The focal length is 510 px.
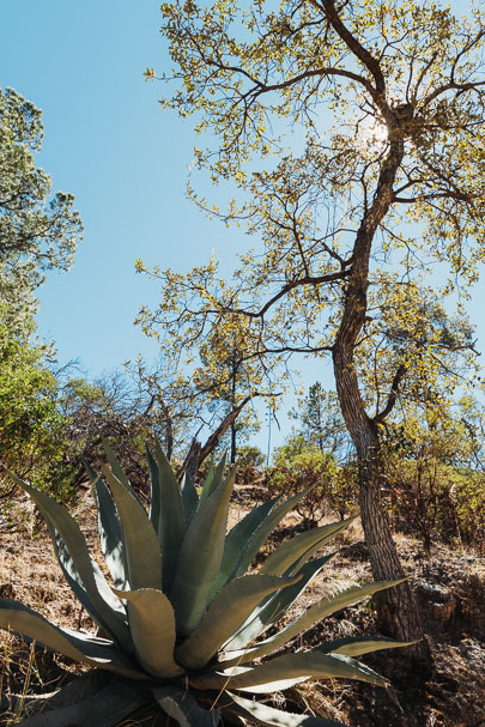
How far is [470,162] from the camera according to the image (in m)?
4.52

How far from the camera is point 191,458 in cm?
648

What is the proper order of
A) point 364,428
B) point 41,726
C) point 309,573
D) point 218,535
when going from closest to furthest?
point 41,726 < point 218,535 < point 309,573 < point 364,428

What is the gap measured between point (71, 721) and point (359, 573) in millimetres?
3170

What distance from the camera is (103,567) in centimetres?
362

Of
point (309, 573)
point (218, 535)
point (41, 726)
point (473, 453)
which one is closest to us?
point (41, 726)

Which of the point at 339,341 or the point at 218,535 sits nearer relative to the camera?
the point at 218,535

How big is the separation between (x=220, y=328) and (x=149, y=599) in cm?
353

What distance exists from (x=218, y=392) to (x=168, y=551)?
8.59 feet

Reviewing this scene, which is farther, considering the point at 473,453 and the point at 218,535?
the point at 473,453

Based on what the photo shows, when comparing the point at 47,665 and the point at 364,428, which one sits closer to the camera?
the point at 47,665

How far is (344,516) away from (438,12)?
6.04 m

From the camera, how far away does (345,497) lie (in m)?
4.47

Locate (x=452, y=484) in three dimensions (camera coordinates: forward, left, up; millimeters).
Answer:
(6370, -2673, -1557)

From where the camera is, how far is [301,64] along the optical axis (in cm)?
540

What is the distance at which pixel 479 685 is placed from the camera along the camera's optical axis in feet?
9.34

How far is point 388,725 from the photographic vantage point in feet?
8.17

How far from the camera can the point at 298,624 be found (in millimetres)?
1978

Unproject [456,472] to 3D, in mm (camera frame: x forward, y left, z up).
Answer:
(7641, -3273, -1682)

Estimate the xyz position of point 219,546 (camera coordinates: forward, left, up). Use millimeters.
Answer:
(2030, 92, -751)

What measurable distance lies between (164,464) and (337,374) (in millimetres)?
2245

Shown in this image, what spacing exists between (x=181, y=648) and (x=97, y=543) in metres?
2.80

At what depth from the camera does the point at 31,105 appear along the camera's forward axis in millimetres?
16085
